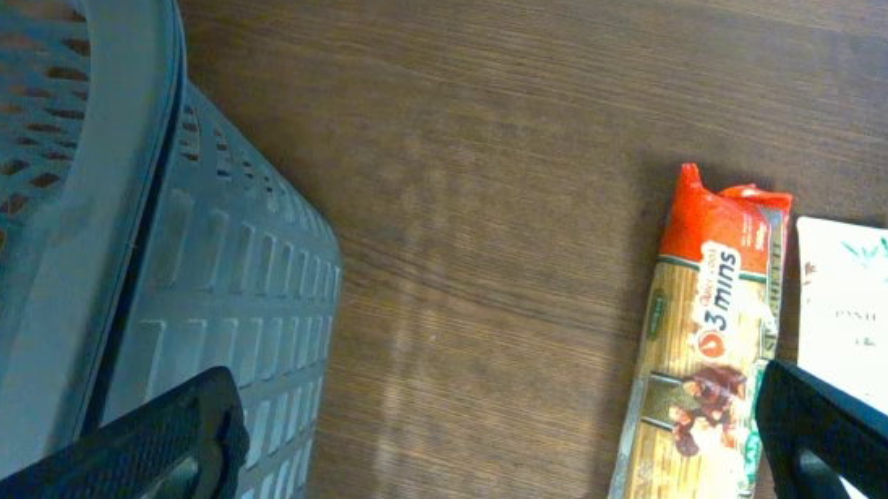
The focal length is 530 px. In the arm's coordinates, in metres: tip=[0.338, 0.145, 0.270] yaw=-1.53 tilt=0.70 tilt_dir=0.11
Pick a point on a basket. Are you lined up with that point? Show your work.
Basket: at (164, 263)
Going straight down, the gripper lands at: (523, 353)
Offset right in the picture ~ -0.098 m
Offset up in the picture ~ 0.030 m
Picture right, in the arm's axes = (cos(yaw), sin(yaw)) = (cos(-1.53), sin(-1.53)) = (0.041, -0.999)
Picture up, in the arm's axes = (-sin(yaw), cos(yaw)) = (0.999, 0.041)
Move = offset right * picture right + offset up * picture up = -0.098 * (0.041, -0.999) + 0.030 * (0.999, 0.041) = (0.026, 0.099) m
Target = tip + move = (0.338, 0.145) + (0.026, 0.099) = (0.364, 0.244) m
Distance to move = sqrt(0.026**2 + 0.099**2) = 0.102 m
Lined up (within 0.02 m)? 0.102 >= 0.02, so no
